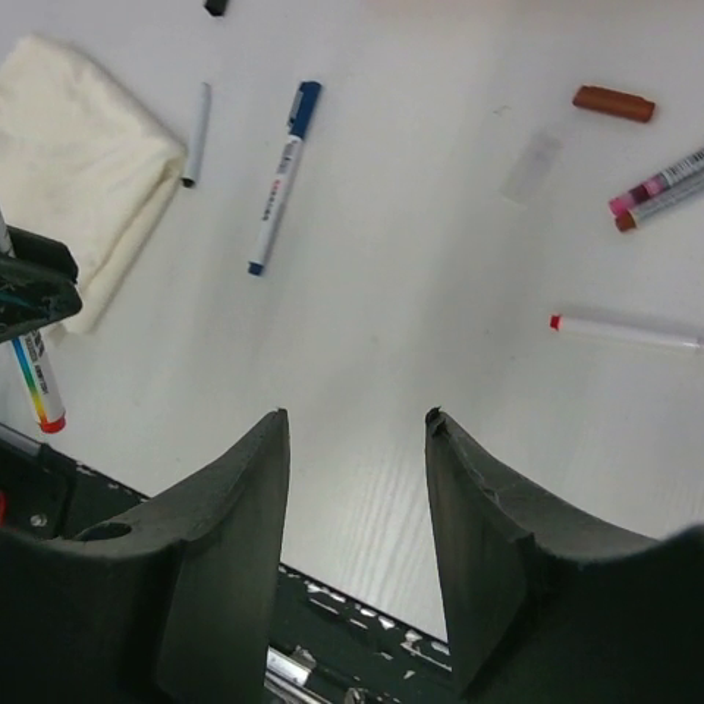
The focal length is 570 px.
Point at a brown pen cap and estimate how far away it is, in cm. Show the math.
Pixel: (596, 99)
Edges: (577, 94), (653, 112)
Apparent size = sqrt((653 - 577)^2 + (112 - 94)^2) = 78 px
True size: about 4.1 cm
Distance from the camera = focal length * true size / apparent size = 570 * 4.1 / 78 = 30.0 cm
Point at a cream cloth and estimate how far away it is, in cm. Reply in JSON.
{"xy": [85, 167], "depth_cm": 46.4}
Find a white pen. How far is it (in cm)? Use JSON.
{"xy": [590, 329], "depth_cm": 30.2}
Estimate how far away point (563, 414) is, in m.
0.30
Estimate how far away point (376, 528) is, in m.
0.34
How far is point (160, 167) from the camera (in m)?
0.42
